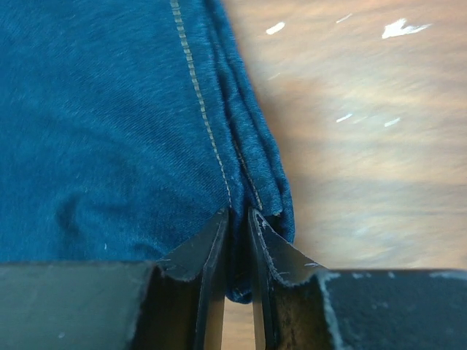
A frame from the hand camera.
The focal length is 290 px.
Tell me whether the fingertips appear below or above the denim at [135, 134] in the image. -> In the image, the fingertips are below the denim at [135, 134].
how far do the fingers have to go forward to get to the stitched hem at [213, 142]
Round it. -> Still 2 centimetres.
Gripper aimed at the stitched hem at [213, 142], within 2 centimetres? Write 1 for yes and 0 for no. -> 0
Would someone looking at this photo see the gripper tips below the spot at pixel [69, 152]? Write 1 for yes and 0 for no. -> 1.
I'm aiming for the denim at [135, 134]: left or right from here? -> Left, no doubt.
